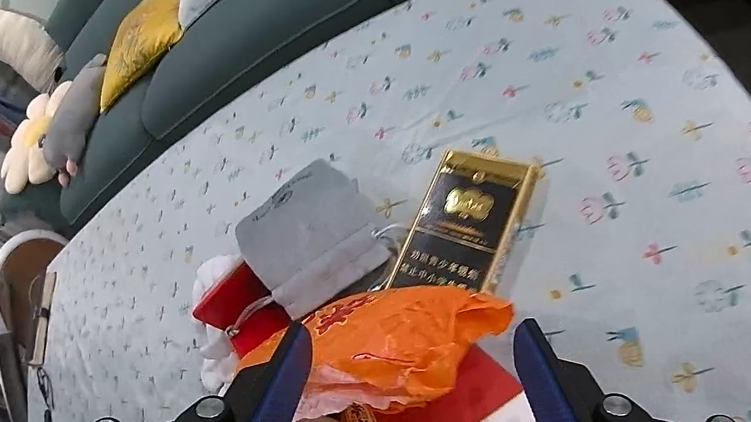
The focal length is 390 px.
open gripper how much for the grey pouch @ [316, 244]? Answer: 78 mm
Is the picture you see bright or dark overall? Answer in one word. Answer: Bright
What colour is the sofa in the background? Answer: Dark green
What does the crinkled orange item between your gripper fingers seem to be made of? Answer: Thin plastic
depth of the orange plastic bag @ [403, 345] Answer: 122 mm
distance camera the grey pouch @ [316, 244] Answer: 216 mm
